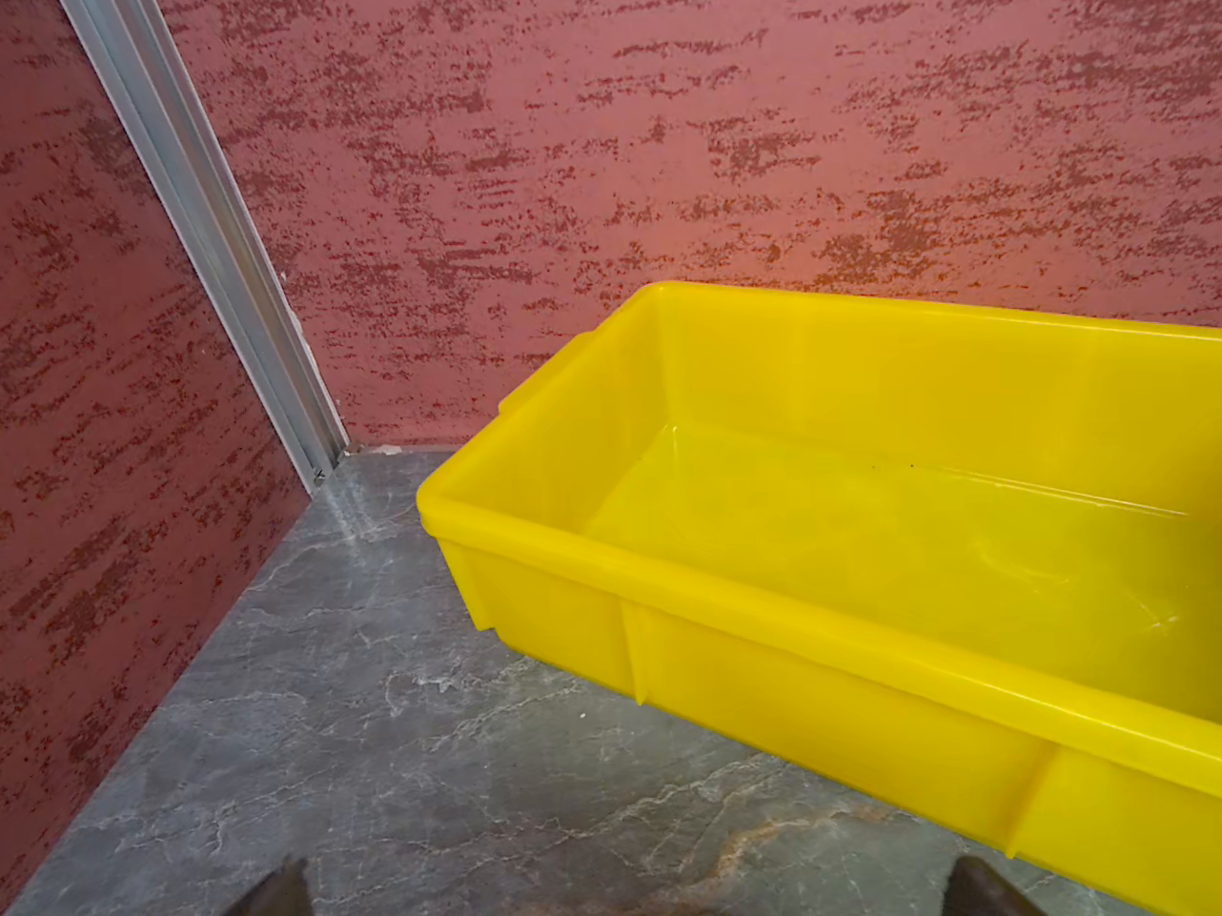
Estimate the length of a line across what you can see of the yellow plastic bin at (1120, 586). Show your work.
Physical size ≈ 24.1 cm
Edges: (940, 823), (1140, 325)
Size in the image = √((1140 - 940)² + (823 - 325)²) = 537 px
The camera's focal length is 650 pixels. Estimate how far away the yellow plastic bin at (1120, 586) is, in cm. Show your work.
Distance from the camera = focal length · physical size / size in the image = 650 · 24.1 / 537 = 29.2 cm
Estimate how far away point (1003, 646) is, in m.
0.300
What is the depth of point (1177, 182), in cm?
35.6
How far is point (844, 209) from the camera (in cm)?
39.0
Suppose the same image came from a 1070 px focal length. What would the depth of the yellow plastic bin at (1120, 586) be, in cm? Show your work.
Distance from the camera = focal length · physical size / size in the image = 1070 · 24.1 / 537 = 48.0 cm
